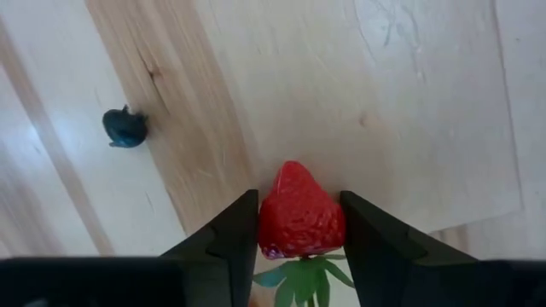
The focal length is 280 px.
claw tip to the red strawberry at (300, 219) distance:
22 millimeters
